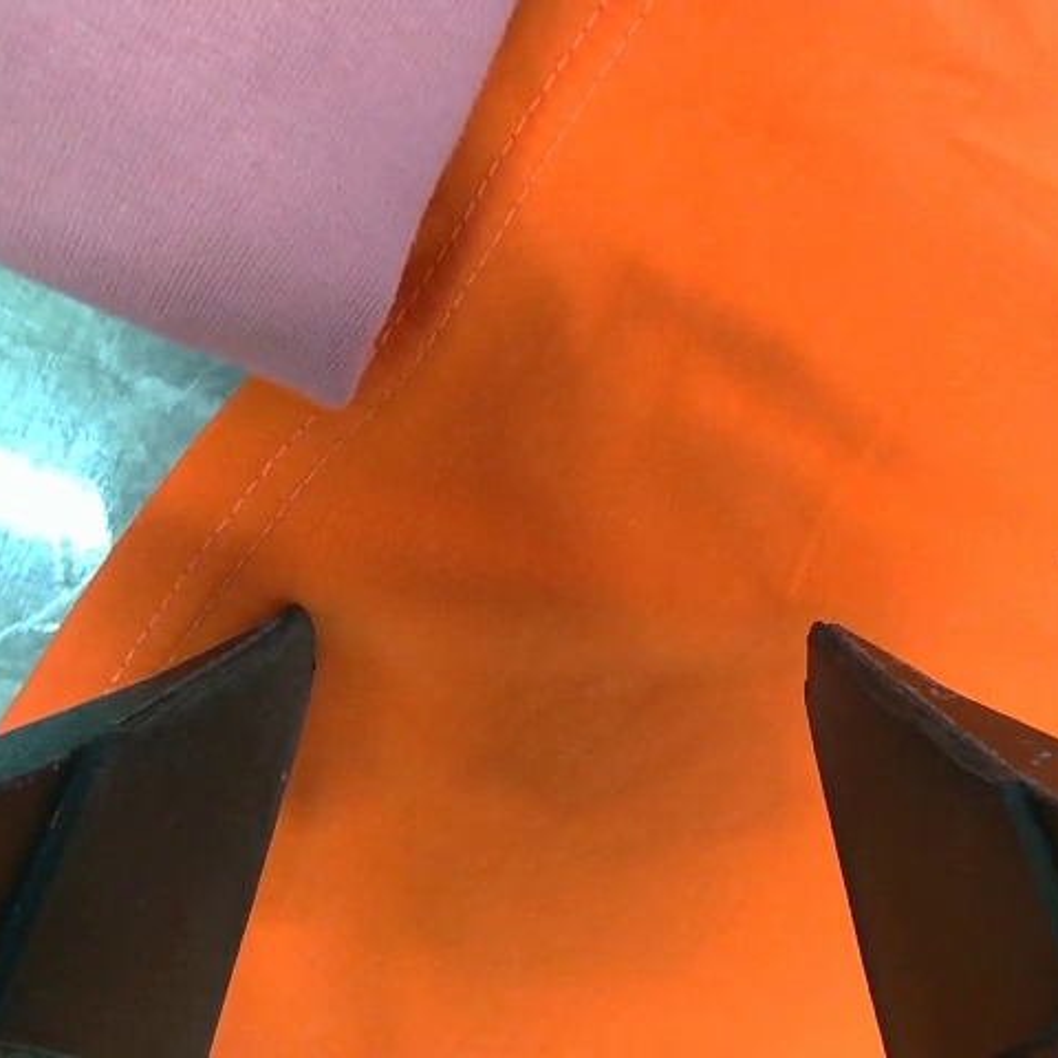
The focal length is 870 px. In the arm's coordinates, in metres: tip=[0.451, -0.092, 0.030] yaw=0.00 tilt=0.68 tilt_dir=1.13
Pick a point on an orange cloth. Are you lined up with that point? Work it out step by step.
Orange cloth: at (849, 309)
Where the gripper would land if lowered straight down: (536, 612)
Error right in the picture ~ 0.061 m
Error up in the picture ~ 0.054 m
Picture right, in the arm's axes = (cos(yaw), sin(yaw)) = (cos(0.00), sin(0.00)) = (1.000, 0.000)
Picture up, in the arm's axes = (-sin(yaw), cos(yaw)) = (0.000, 1.000)
Move = error right * picture right + error up * picture up = 0.061 * (1.000, 0.000) + 0.054 * (0.000, 1.000) = (0.061, 0.054) m
Target = tip + move = (0.451, -0.092) + (0.061, 0.054) = (0.512, -0.038) m
Distance to move = sqrt(0.061**2 + 0.054**2) = 0.081 m
Lined up (within 0.02 m)? 0.081 >= 0.02, so no
